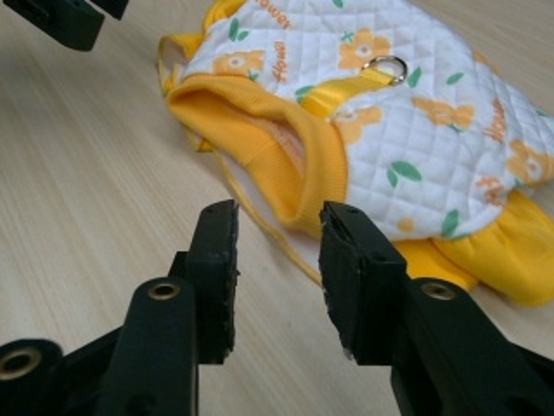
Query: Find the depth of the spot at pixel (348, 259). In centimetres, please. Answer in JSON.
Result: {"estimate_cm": 7.8}
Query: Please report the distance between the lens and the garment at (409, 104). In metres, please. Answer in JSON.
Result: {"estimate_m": 0.184}
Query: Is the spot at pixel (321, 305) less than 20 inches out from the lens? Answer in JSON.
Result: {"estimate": true}
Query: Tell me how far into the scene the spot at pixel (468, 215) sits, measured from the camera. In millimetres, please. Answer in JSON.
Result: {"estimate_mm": 166}
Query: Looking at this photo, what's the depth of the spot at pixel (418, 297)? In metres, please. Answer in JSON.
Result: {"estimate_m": 0.067}
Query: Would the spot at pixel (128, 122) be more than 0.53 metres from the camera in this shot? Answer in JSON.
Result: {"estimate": false}
